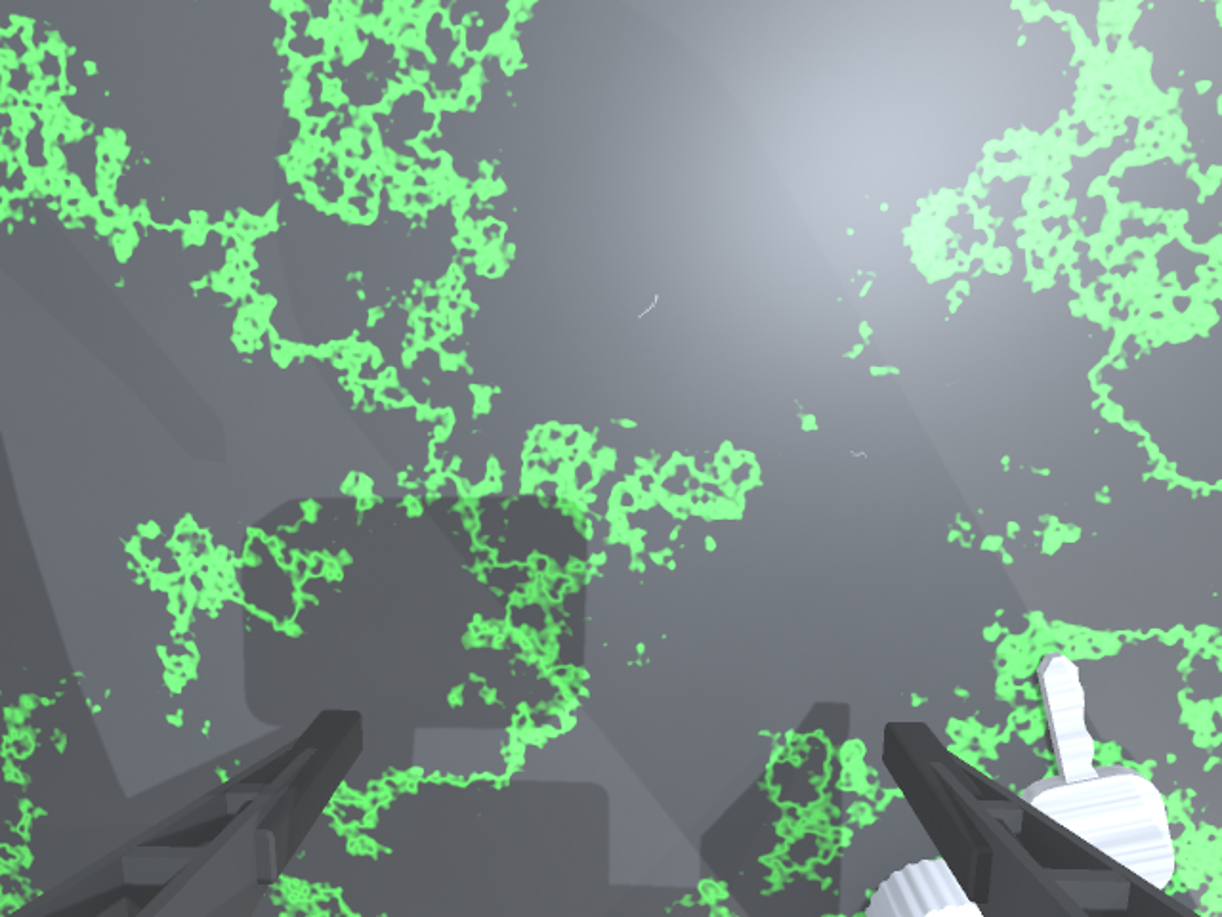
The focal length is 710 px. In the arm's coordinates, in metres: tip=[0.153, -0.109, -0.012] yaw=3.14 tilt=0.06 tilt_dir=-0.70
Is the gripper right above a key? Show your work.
Key: pixel (1102, 791)
Spot straight below the gripper: (627, 674)
Offset right in the picture ≈ 0.098 m
Offset up in the picture ≈ -0.020 m
Picture right, in the arm's axes = (cos(yaw), sin(yaw)) = (cos(3.14), sin(3.14)) = (-1.000, 0.002)
Picture up, in the arm's axes = (-sin(yaw), cos(yaw)) = (-0.002, -1.000)
Move = offset right * picture right + offset up * picture up = 0.098 * (-1.000, 0.002) + (-0.020) * (-0.002, -1.000) = (-0.098, 0.020) m
Target = tip + move = (0.153, -0.109) + (-0.098, 0.020) = (0.055, -0.089) m
Length of the move = sqrt((-0.098)^2 + 0.020^2) = 0.100 m
Lined up (within 0.02 m)? 0.100 >= 0.02, so no
